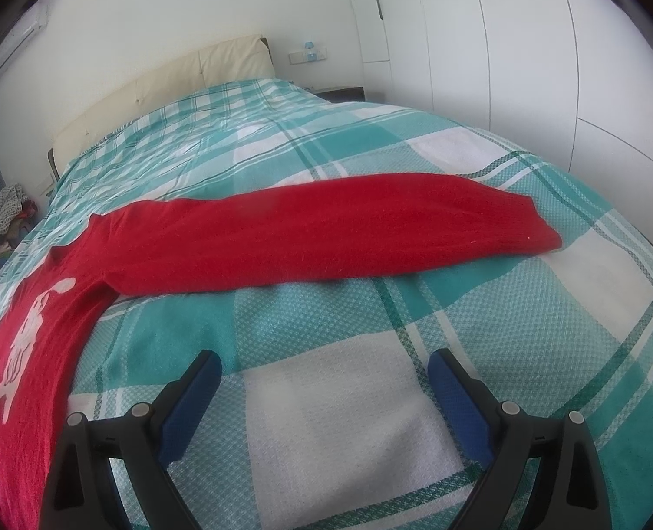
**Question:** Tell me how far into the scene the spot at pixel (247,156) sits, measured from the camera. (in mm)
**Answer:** 316 mm

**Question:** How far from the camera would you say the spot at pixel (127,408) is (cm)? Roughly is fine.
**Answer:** 9 cm

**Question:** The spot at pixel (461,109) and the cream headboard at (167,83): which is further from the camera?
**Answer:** the cream headboard at (167,83)

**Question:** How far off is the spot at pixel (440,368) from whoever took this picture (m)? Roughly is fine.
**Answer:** 0.09 m

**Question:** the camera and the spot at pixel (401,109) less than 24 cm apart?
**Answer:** no

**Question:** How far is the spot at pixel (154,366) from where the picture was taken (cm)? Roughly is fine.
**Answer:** 11 cm

